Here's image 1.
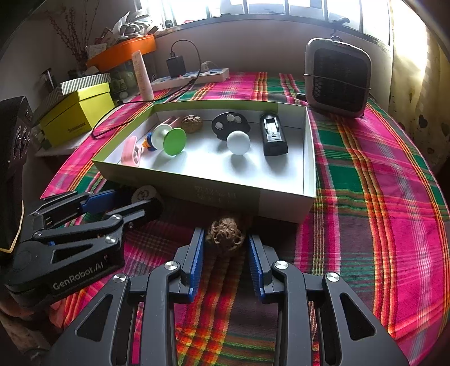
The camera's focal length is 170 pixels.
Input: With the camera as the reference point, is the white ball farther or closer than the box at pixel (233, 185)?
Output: Farther
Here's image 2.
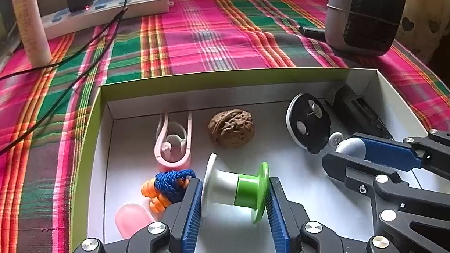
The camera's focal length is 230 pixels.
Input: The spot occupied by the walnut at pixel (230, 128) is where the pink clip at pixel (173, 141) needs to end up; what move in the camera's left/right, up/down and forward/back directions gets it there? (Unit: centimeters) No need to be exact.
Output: 4 cm to the right; 1 cm up; 0 cm back
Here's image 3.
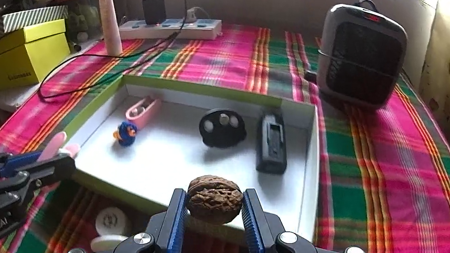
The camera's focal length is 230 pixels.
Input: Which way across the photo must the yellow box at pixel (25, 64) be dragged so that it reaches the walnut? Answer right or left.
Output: Right
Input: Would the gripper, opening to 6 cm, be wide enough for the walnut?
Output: Yes
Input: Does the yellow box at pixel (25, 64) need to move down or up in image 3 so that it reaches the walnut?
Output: Down
